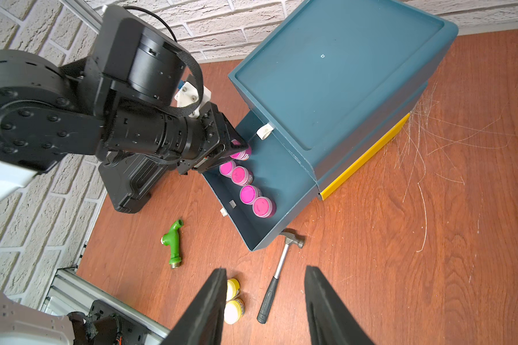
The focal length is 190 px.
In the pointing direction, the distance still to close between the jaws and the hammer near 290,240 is 23 centimetres.
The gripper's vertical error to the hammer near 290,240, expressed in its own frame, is 20 centimetres down.
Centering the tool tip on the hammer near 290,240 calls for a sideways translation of 5 centimetres right.
